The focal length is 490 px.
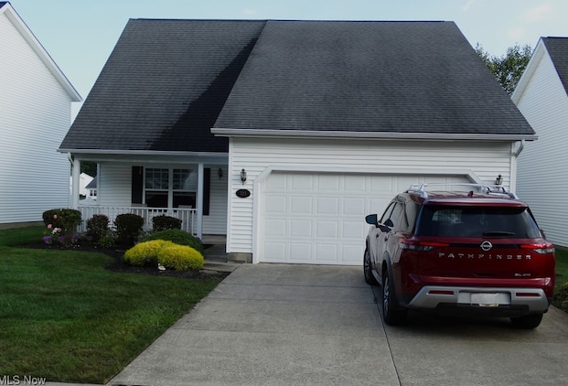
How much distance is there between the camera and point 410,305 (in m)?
5.96

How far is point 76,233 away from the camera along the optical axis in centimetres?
1367

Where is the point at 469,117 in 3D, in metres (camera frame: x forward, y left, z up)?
(11.93, -4.52, 1.84)

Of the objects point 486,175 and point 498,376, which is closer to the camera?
point 498,376

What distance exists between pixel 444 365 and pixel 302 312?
257 cm

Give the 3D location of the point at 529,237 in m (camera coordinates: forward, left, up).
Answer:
(5.83, -2.92, -0.53)

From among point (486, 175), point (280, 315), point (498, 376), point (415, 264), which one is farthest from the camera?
point (486, 175)

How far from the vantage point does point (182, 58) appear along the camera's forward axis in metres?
17.8

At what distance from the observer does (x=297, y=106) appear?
1250 centimetres

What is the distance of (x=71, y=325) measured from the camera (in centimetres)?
609

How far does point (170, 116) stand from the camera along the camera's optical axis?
1551 centimetres

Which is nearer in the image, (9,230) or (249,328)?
(249,328)

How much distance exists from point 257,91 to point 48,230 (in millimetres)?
6865

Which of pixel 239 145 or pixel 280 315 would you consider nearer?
pixel 280 315

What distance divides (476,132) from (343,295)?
552 centimetres

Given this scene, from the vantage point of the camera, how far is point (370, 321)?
6853 mm

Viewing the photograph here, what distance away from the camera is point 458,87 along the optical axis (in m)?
13.3

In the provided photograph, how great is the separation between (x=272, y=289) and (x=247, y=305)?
4.18ft

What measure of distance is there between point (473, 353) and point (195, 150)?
34.2 feet

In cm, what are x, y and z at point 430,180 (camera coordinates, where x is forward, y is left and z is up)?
(1186, -354, 30)

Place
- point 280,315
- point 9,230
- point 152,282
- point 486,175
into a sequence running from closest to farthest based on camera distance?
point 280,315 < point 152,282 < point 486,175 < point 9,230

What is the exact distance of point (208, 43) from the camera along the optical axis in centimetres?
1844

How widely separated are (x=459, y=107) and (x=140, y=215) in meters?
9.98
